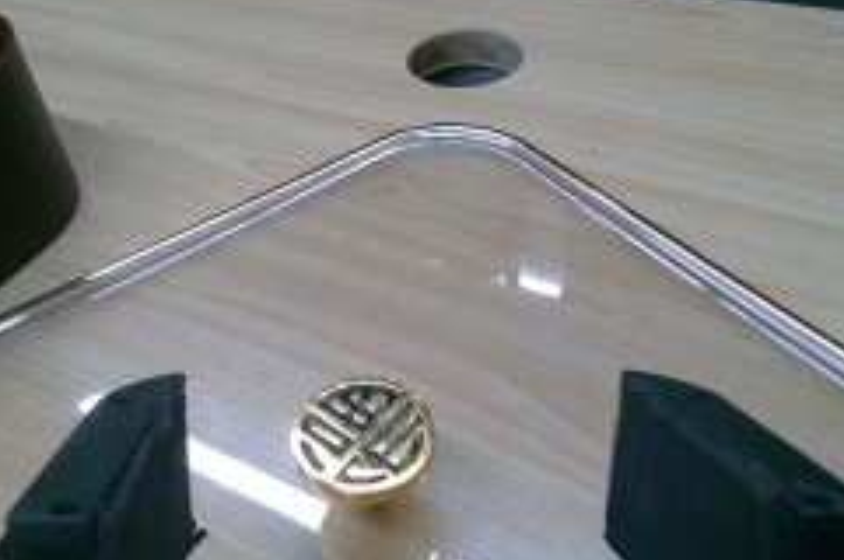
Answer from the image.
How broad is the round black-and-gold disc? 32 mm.
The round black-and-gold disc — depth? 177 mm.
